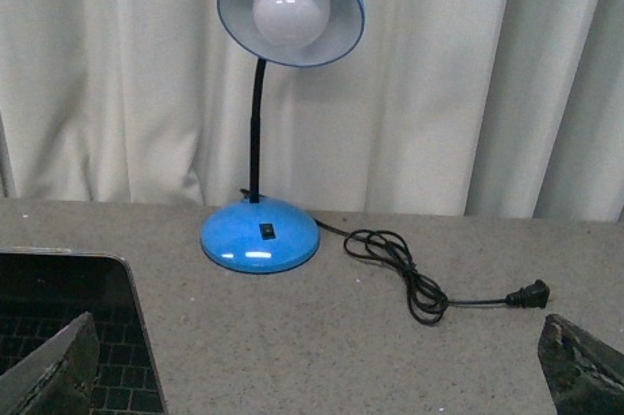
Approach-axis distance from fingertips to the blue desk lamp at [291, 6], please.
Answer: About 13.5 in, forward only.
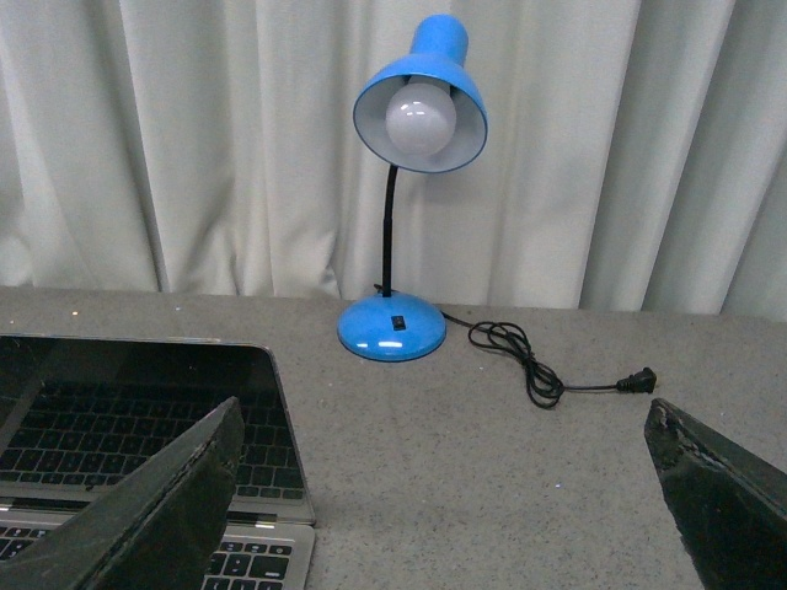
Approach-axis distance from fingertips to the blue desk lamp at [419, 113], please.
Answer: About 13.5 in, forward only.
